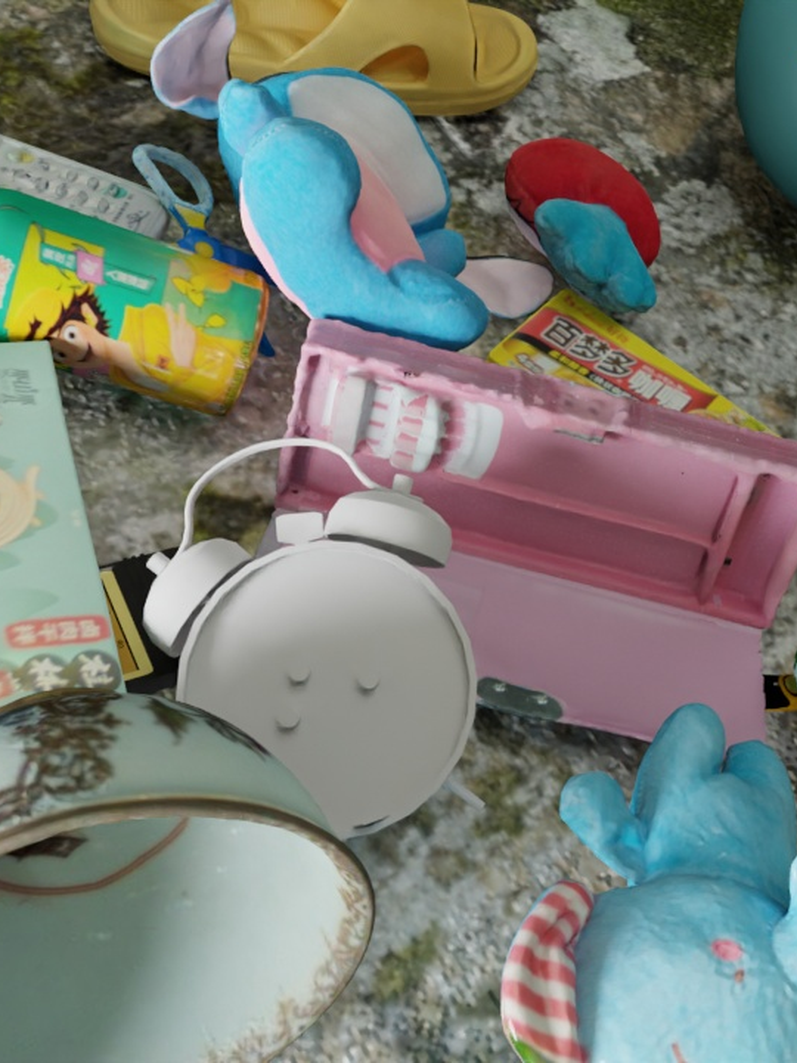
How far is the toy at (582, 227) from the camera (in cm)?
72.2
